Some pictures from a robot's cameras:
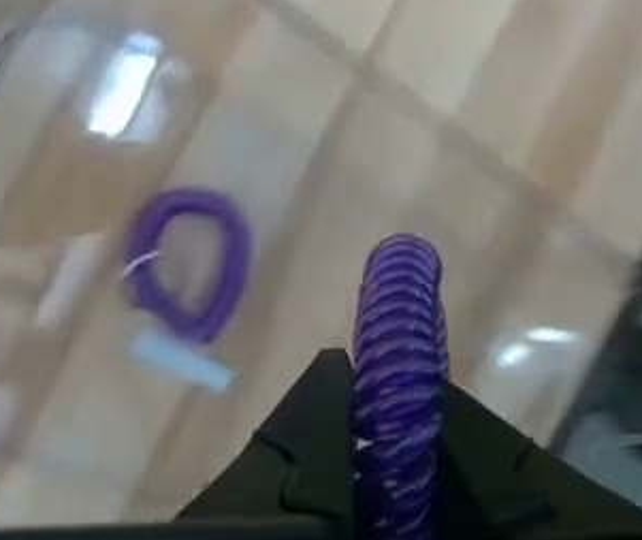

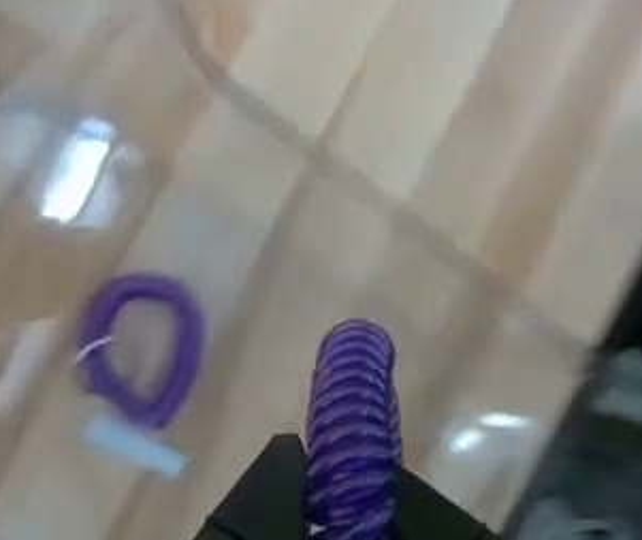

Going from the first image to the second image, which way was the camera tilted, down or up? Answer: Up
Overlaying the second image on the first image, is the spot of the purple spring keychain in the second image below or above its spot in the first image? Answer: Below
